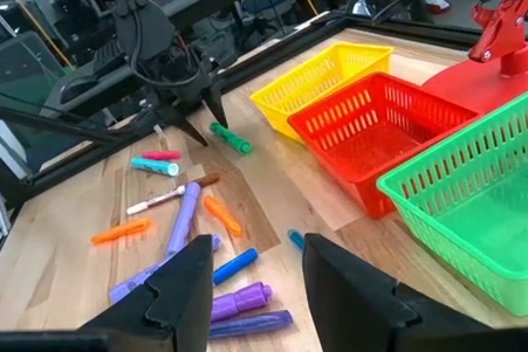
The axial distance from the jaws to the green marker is 415 millimetres.
